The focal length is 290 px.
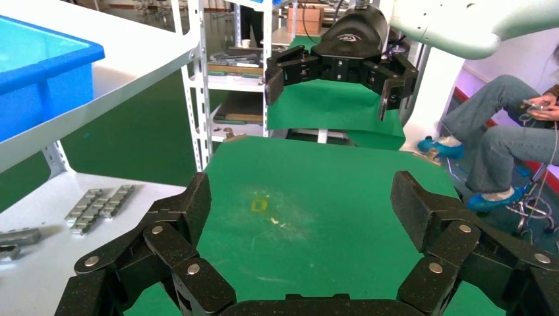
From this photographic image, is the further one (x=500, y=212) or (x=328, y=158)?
(x=500, y=212)

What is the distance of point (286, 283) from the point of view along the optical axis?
45.5 centimetres

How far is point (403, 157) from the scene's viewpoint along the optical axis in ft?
2.616

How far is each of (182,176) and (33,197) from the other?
1142 mm

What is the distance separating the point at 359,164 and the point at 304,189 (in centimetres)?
19.1

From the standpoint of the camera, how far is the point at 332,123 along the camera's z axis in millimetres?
1412

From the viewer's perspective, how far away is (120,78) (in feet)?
1.436

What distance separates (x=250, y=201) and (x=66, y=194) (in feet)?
1.777

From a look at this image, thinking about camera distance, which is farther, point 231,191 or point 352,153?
point 352,153

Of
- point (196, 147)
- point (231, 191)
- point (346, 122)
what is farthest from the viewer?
point (196, 147)

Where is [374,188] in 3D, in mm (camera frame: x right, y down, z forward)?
(221, 64, 674)

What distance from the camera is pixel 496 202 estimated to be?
1.700m

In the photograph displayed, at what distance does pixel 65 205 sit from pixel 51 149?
0.624ft

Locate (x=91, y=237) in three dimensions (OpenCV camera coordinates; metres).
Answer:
(-0.434, 0.174, 0.653)

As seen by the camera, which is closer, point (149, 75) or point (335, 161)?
point (149, 75)

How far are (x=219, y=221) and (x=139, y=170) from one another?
5.308 ft

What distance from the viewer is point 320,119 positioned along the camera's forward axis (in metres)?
1.415

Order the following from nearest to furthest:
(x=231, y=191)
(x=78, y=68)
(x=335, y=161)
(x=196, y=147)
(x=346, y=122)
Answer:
1. (x=78, y=68)
2. (x=231, y=191)
3. (x=335, y=161)
4. (x=346, y=122)
5. (x=196, y=147)

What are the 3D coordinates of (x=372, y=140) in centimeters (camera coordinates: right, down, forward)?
(44.9, -10.3, 140.2)

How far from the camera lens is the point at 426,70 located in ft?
5.705

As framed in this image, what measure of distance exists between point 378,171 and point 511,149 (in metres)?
1.179

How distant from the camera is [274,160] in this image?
29.49 inches

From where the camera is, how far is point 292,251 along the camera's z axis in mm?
508
